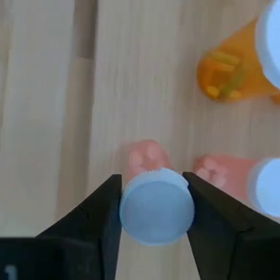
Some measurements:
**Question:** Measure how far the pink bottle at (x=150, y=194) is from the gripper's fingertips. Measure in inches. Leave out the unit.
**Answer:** 1.0

